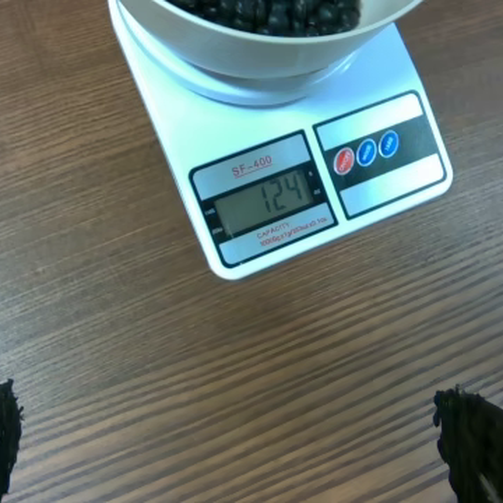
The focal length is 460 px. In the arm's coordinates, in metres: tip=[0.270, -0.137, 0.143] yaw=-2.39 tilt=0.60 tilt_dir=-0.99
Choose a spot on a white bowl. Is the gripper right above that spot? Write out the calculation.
White bowl: pixel (234, 53)
Going straight down, the gripper lands at: (206, 352)
Error right in the image ≈ 0.006 m
Error up in the image ≈ 0.120 m
Image right, in the arm's axes = (cos(yaw), sin(yaw)) = (cos(-2.39), sin(-2.39)) = (-0.731, -0.683)
Image up, in the arm's axes = (-sin(yaw), cos(yaw)) = (0.683, -0.731)
Move = error right * image right + error up * image up = 0.006 * (-0.731, -0.683) + 0.120 * (0.683, -0.731) = (0.078, -0.092) m
Target = tip + move = (0.270, -0.137) + (0.078, -0.092) = (0.348, -0.229) m
Distance to move = sqrt(0.078^2 + (-0.092)^2) = 0.121 m
Lined up (within 0.02 m)? 0.121 >= 0.02, so no
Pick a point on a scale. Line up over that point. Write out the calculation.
Scale: pixel (305, 154)
Going straight down, the gripper lands at: (206, 352)
Error right in the image ≈ 0.051 m
Error up in the image ≈ 0.106 m
Image right, in the arm's axes = (cos(yaw), sin(yaw)) = (cos(-2.39), sin(-2.39)) = (-0.731, -0.683)
Image up, in the arm's axes = (-sin(yaw), cos(yaw)) = (0.683, -0.731)
Move = error right * image right + error up * image up = 0.051 * (-0.731, -0.683) + 0.106 * (0.683, -0.731) = (0.035, -0.112) m
Target = tip + move = (0.270, -0.137) + (0.035, -0.112) = (0.305, -0.249) m
Distance to move = sqrt(0.035^2 + (-0.112)^2) = 0.117 m
Lined up before moving (within 0.02 m)? 0.117 >= 0.02, so no
